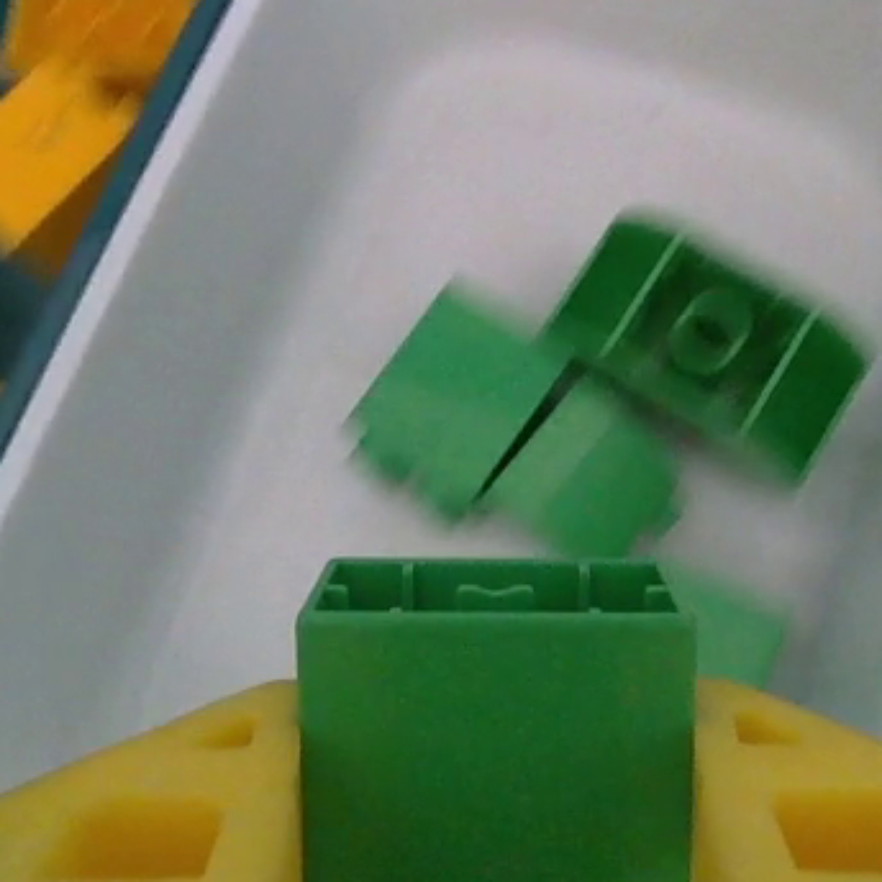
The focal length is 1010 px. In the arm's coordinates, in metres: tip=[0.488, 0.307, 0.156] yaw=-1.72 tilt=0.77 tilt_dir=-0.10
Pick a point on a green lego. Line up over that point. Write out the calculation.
Green lego: pixel (496, 708)
Where the gripper would land: (496, 739)
Gap right in the image ≈ 0.002 m
Gap up in the image ≈ 0.003 m
Image right, in the arm's axes = (cos(yaw), sin(yaw)) = (cos(-1.72), sin(-1.72)) = (-0.149, -0.989)
Image up, in the arm's axes = (-sin(yaw), cos(yaw)) = (0.989, -0.149)
Move = gap right × image right + gap up × image up = 0.002 × (-0.149, -0.989) + 0.003 × (0.989, -0.149) = (0.003, -0.002) m
Target = tip + move = (0.488, 0.307) + (0.003, -0.002) = (0.491, 0.305) m
Distance to move = √(0.003² + (-0.002)²) = 0.004 m
Lined up before moving (within 0.02 m)? 0.004 < 0.02, so yes
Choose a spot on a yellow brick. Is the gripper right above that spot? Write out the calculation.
Yellow brick: pixel (108, 11)
Where the gripper would land: (496, 739)
Gap right in the image ≈ -0.100 m
Gap up in the image ≈ 0.167 m
Image right, in the arm's axes = (cos(yaw), sin(yaw)) = (cos(-1.72), sin(-1.72)) = (-0.149, -0.989)
Image up, in the arm's axes = (-sin(yaw), cos(yaw)) = (0.989, -0.149)
Move = gap right × image right + gap up × image up = -0.100 × (-0.149, -0.989) + 0.167 × (0.989, -0.149) = (0.180, 0.074) m
Target = tip + move = (0.488, 0.307) + (0.180, 0.074) = (0.668, 0.381) m
Distance to move = √(0.180² + 0.074²) = 0.195 m
Lined up (within 0.02 m)? 0.195 ≥ 0.02, so no
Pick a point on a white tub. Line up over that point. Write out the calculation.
White tub: pixel (506, 37)
Where the gripper would land: (496, 739)
Gap right in the image ≈ -0.001 m
Gap up in the image ≈ 0.160 m
Image right, in the arm's axes = (cos(yaw), sin(yaw)) = (cos(-1.72), sin(-1.72)) = (-0.149, -0.989)
Image up, in the arm's axes = (-sin(yaw), cos(yaw)) = (0.989, -0.149)
Move = gap right × image right + gap up × image up = -0.001 × (-0.149, -0.989) + 0.160 × (0.989, -0.149) = (0.158, -0.023) m
Target = tip + move = (0.488, 0.307) + (0.158, -0.023) = (0.646, 0.284) m
Distance to move = √(0.158² + (-0.023)²) = 0.160 m
Lined up before moving (within 0.02 m)? 0.160 ≥ 0.02, so no
